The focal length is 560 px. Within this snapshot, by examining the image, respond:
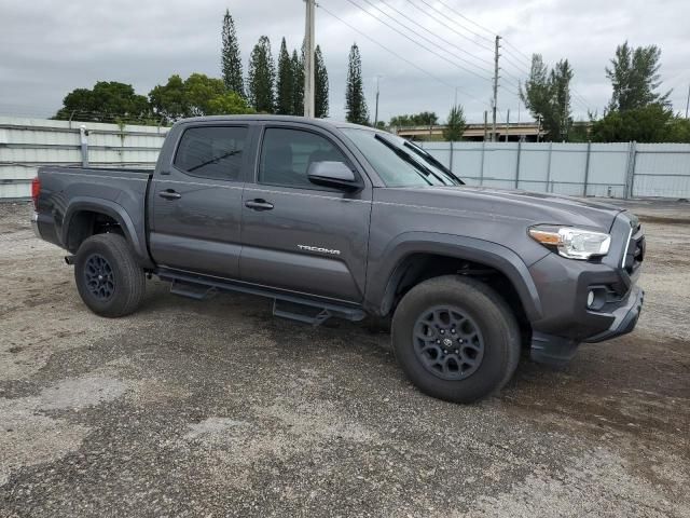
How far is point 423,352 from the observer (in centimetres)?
361

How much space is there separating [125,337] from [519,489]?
338 cm

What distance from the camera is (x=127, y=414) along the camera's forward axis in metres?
3.32

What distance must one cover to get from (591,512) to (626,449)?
2.30 feet

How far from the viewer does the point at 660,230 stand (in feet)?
41.6

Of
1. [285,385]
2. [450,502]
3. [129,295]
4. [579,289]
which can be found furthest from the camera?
[129,295]

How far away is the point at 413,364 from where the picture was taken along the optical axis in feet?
11.9

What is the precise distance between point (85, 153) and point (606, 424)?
15716mm

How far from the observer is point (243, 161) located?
440cm

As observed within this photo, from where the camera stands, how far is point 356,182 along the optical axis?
12.4ft

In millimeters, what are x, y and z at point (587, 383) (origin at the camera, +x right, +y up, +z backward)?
(1733, -892, -3982)

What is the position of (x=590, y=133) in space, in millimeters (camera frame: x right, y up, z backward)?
(19378, 9923, -43938)

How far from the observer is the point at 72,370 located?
13.0 ft

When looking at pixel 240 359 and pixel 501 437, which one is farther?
pixel 240 359

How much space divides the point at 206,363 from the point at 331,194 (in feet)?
5.17

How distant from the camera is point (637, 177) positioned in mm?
21594

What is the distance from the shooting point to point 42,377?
3.85m

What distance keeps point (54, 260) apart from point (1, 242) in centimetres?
223

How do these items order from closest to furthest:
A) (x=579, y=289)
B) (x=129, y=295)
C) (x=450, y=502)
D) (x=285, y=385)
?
(x=450, y=502) < (x=579, y=289) < (x=285, y=385) < (x=129, y=295)

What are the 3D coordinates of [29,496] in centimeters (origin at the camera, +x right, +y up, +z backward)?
(-144, -109, -254)

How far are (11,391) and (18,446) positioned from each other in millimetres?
798

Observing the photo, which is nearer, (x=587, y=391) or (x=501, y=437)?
(x=501, y=437)
